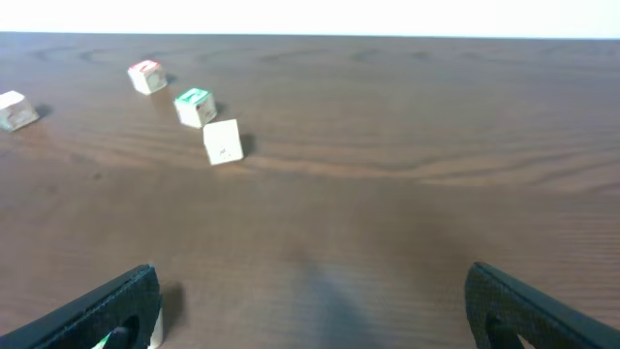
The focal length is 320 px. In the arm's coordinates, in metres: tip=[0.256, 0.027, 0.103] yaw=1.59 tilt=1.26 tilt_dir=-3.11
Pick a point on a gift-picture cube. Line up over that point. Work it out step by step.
Gift-picture cube: at (17, 114)
Going straight down, the gripper lands: below the picture
Offset right in the picture: about -0.334 m
Offset up in the picture: about 0.257 m
Picture right, in the arm's axes = (cos(yaw), sin(yaw)) = (cos(1.59), sin(1.59)) = (-0.019, 1.000)
Picture up, in the arm's axes = (-sin(yaw), cos(yaw)) = (-1.000, -0.019)
Move = offset right * picture right + offset up * picture up = -0.334 * (-0.019, 1.000) + 0.257 * (-1.000, -0.019) = (-0.251, -0.339) m
Goal = tip + move = (0.256, 0.027) + (-0.251, -0.339) = (0.005, -0.312) m
Distance to move = sqrt((-0.251)^2 + (-0.339)^2) = 0.422 m
Already lined up (within 0.02 m)? 0.422 >= 0.02, so no
